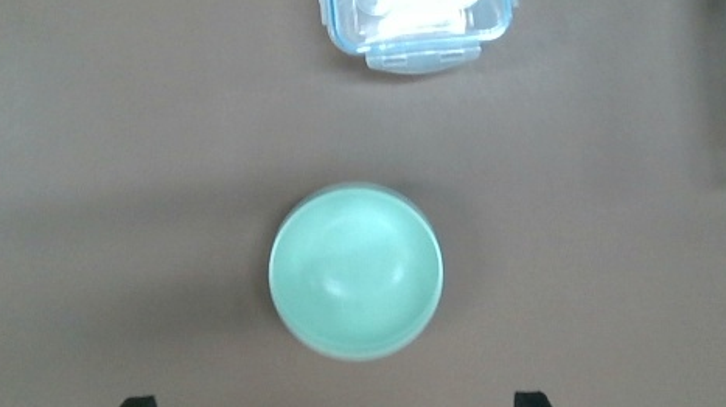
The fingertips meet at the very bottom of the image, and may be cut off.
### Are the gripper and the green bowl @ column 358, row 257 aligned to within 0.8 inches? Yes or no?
No

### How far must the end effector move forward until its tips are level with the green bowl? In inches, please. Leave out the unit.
13.2

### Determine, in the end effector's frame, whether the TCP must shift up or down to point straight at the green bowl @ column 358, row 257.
down

